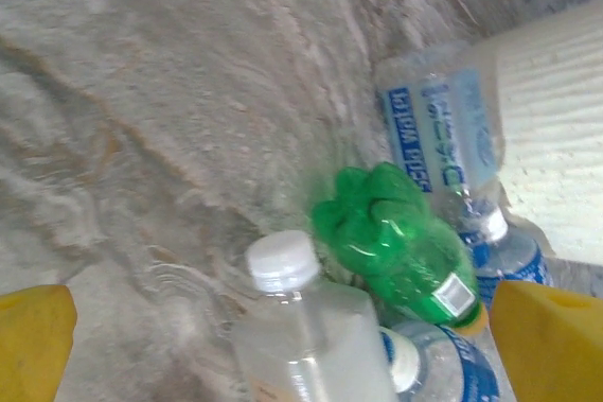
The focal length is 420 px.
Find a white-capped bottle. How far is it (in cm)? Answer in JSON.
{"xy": [301, 320], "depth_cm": 17.6}
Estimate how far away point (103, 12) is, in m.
0.179
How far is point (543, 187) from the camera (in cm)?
31.6
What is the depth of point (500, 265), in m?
0.312
